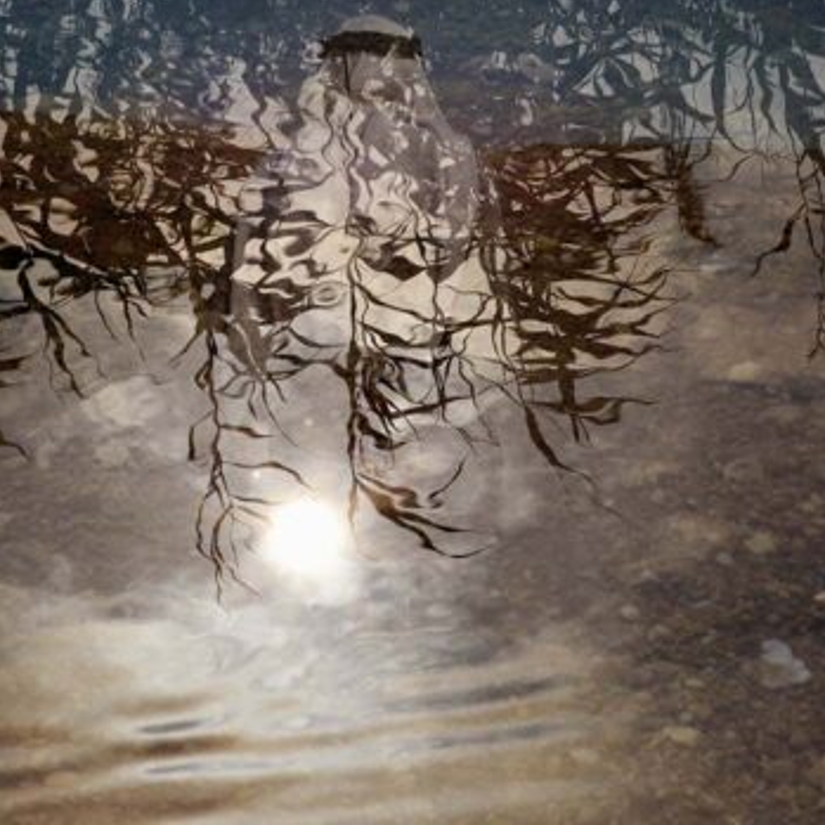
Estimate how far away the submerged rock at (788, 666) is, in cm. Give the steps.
Opposite edges: (759, 672), (811, 672)
Actual span ≈ 6.8 cm
Span in pixels = 811 − 759 = 52 px
Focal length ≈ 1220 px
Distance = focal length × actual span ÷ span in pixels = 1220 × 6.8 ÷ 52 = 159.5 cm
